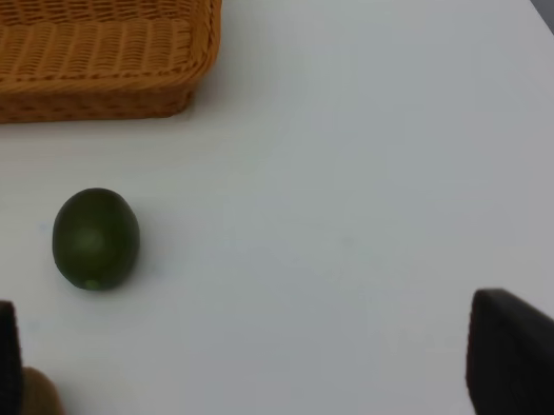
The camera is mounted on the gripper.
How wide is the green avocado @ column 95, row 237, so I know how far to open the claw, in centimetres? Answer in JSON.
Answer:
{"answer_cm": 5.7}
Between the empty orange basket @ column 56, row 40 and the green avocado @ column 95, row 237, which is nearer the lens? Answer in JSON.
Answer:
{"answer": "green avocado"}
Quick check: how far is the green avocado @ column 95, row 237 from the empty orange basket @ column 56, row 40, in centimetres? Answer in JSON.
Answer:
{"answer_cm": 30.3}
